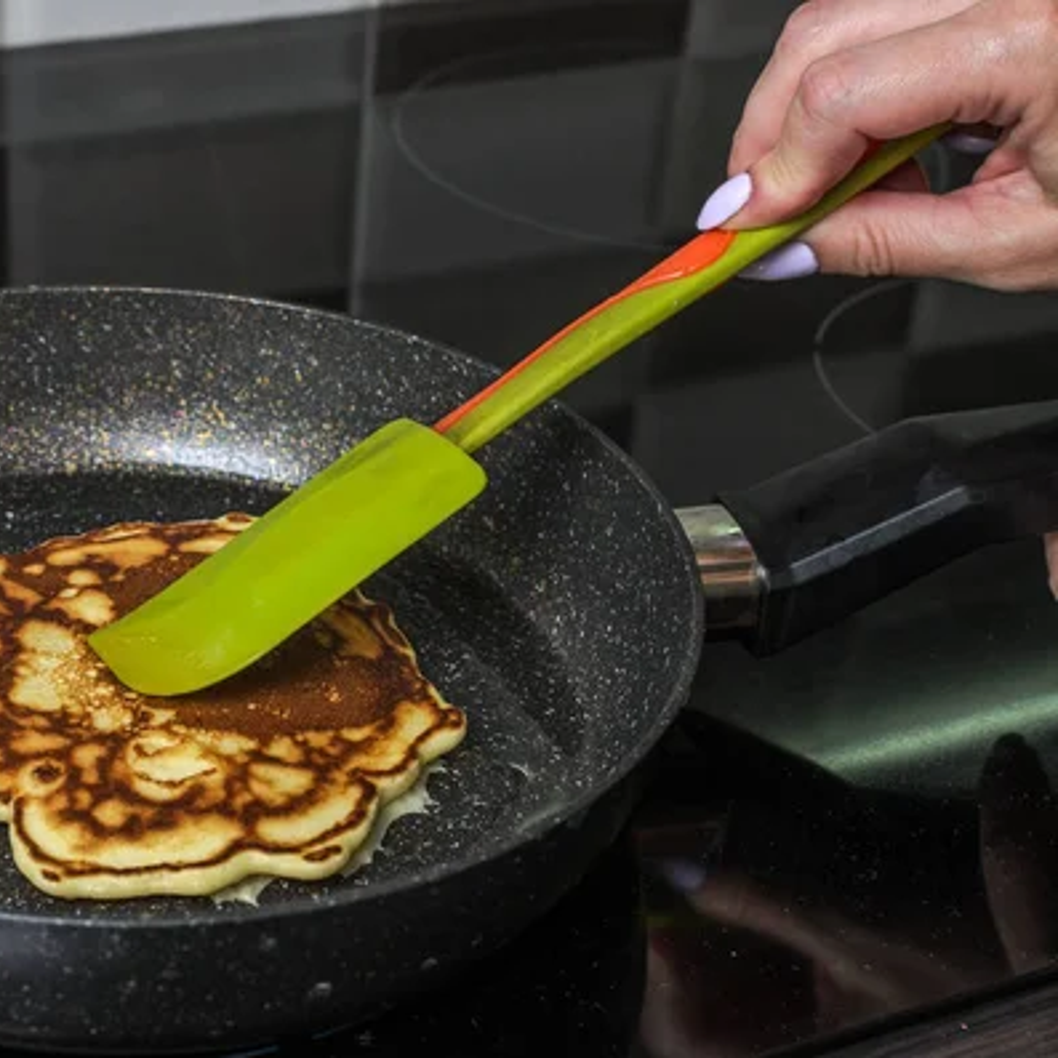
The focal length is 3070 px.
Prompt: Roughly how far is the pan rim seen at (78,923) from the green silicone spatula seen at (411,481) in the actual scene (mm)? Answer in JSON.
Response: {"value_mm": 167}

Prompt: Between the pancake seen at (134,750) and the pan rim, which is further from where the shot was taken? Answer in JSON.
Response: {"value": "pancake"}

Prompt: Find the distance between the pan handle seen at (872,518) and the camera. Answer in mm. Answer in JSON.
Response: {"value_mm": 700}

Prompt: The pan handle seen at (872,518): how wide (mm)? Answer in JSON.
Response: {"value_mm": 34}

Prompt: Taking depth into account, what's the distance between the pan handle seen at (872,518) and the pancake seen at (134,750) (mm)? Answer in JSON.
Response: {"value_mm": 176}

